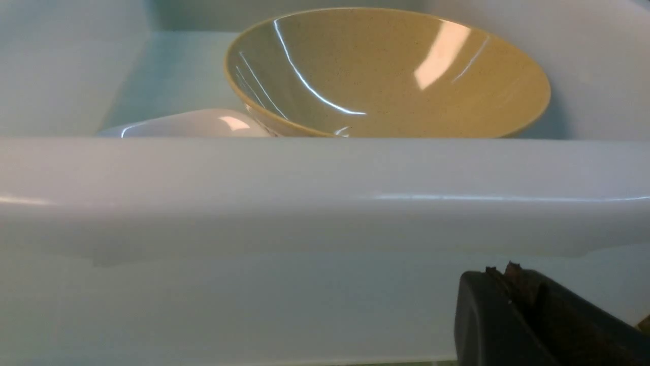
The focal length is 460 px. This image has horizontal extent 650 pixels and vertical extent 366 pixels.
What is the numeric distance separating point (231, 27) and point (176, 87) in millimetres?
165

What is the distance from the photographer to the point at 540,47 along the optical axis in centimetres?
32.3

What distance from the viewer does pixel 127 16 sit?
0.501 m

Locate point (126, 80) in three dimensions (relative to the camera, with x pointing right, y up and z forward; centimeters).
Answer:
(-21.0, 11.4, 48.3)

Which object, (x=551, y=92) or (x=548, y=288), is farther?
(x=551, y=92)

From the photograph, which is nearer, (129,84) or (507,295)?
(507,295)

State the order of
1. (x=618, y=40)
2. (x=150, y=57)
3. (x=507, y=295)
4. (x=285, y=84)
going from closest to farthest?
(x=507, y=295)
(x=618, y=40)
(x=285, y=84)
(x=150, y=57)

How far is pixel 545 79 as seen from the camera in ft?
0.964

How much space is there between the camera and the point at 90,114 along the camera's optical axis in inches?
15.68

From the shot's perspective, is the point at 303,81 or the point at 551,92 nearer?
the point at 551,92

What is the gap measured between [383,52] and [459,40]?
0.068m

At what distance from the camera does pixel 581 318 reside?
3.62 inches

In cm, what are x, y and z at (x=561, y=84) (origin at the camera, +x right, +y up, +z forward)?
(15.2, 6.7, 29.9)

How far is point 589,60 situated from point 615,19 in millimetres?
27

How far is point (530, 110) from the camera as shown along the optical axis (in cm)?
28.5

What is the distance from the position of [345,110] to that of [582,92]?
19.6 centimetres

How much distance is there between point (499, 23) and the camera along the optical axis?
0.380m

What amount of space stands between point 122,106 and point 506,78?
0.344 m

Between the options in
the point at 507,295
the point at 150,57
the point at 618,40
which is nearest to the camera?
the point at 507,295

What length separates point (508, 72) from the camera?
338mm

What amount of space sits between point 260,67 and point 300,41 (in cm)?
5.5

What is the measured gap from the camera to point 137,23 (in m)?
0.530

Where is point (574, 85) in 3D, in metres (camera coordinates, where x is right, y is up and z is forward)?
(0.154, 0.064, 0.287)
